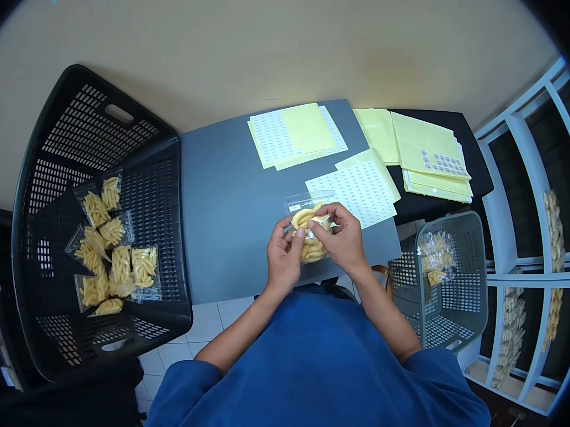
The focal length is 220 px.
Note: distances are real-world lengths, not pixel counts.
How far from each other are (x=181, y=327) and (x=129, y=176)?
0.473m

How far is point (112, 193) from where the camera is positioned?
520mm

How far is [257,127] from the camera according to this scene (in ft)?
1.909

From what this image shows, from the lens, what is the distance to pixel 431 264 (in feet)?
2.811

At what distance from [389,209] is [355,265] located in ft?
0.856

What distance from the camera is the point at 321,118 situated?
0.583 m

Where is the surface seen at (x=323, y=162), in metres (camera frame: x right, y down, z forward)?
(0.103, -0.135, 0.565)

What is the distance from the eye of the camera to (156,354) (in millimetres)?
1110

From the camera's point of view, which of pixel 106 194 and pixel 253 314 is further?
pixel 106 194

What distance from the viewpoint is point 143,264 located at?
1.552 ft

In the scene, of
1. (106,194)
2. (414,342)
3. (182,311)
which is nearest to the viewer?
(414,342)

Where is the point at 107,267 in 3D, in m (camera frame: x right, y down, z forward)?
(-0.529, 0.153, 0.480)

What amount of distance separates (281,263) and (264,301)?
0.074 m

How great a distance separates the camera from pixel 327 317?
35.7 cm

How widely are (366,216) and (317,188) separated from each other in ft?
0.477

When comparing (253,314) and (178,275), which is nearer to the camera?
(253,314)

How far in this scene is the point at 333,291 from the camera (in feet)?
1.760

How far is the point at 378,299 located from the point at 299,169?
0.370m

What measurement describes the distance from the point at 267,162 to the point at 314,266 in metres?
0.289

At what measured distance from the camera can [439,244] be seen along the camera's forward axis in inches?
33.87

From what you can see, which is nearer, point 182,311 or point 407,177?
point 182,311

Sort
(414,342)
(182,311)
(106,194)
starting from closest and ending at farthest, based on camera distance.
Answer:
(414,342) → (182,311) → (106,194)

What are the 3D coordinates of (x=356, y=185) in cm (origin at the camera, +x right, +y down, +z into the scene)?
(18.6, -7.5, 54.7)
